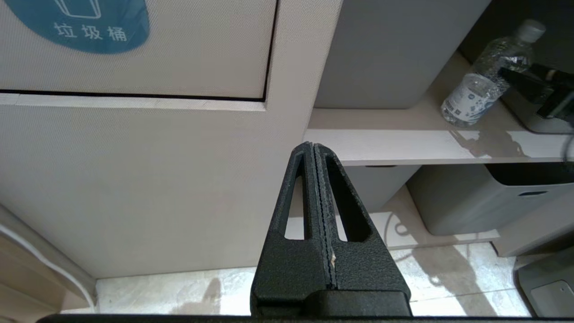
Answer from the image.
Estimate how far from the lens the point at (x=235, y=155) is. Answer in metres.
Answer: 0.358 metres
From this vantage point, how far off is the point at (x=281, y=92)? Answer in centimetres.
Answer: 29.5 centimetres
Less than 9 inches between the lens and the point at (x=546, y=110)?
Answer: Nope
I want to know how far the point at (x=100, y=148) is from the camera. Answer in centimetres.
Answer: 30.4 centimetres
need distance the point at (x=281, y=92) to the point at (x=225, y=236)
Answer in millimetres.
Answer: 331 millimetres
